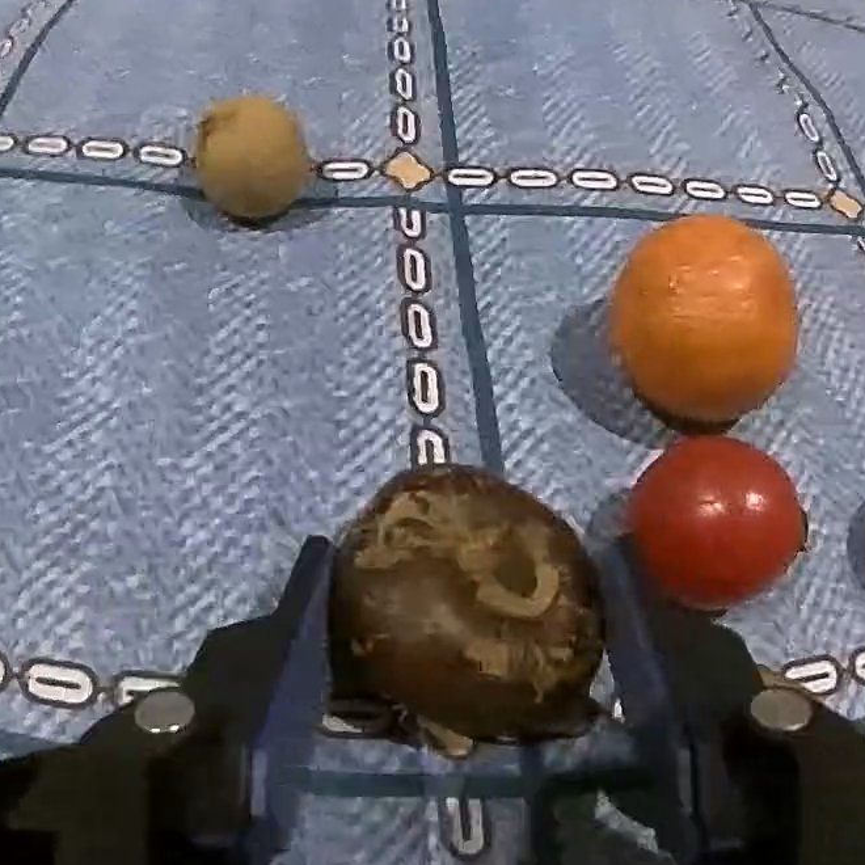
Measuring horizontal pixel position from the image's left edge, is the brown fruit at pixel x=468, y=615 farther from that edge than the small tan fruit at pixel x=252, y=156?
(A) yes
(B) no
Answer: (A)
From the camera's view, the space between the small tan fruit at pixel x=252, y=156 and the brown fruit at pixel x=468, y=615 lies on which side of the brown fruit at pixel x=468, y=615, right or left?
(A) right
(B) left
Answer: (B)
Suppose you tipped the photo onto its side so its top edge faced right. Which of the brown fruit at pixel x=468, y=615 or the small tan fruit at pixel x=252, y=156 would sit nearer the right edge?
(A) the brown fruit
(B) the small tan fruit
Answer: (B)
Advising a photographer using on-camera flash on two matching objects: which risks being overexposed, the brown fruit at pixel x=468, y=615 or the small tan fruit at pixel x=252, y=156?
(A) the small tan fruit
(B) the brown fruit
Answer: (B)
